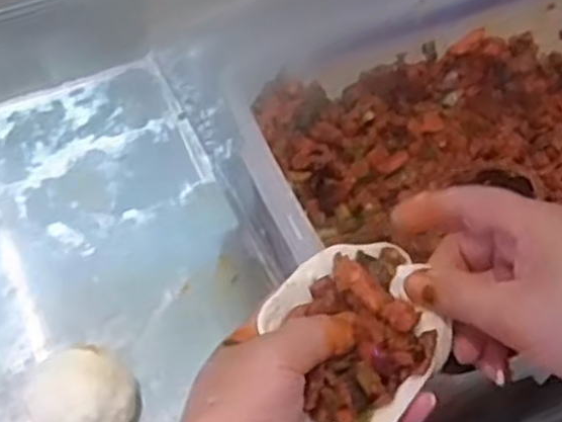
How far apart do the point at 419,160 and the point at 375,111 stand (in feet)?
0.181

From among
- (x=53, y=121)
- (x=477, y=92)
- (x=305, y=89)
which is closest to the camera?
(x=305, y=89)

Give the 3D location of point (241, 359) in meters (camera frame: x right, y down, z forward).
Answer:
(-0.016, 0.061, 0.328)

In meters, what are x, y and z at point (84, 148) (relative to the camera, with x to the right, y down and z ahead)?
(-0.177, -0.056, 0.722)

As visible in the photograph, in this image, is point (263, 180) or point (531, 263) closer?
point (531, 263)

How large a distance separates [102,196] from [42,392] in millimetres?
198

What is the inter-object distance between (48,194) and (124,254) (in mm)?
93

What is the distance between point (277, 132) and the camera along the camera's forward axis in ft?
1.829

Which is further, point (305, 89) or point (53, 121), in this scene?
point (53, 121)

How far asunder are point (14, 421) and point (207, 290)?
0.565ft

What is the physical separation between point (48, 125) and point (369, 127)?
0.308 metres

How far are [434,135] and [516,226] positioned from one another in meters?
0.302

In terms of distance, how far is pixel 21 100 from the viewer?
75.8cm

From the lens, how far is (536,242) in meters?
0.342

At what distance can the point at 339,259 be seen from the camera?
0.371 meters

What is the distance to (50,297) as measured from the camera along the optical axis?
0.631m

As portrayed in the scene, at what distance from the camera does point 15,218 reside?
67.5cm

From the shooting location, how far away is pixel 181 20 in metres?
0.847

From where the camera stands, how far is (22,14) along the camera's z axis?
754 millimetres

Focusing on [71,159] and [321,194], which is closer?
[321,194]

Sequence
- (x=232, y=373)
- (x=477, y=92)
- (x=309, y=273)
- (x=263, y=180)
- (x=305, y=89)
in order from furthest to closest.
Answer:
(x=477, y=92), (x=305, y=89), (x=263, y=180), (x=309, y=273), (x=232, y=373)

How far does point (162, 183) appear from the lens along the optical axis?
69.8 cm

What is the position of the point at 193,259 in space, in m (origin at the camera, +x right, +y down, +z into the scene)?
(-0.072, 0.040, 0.655)
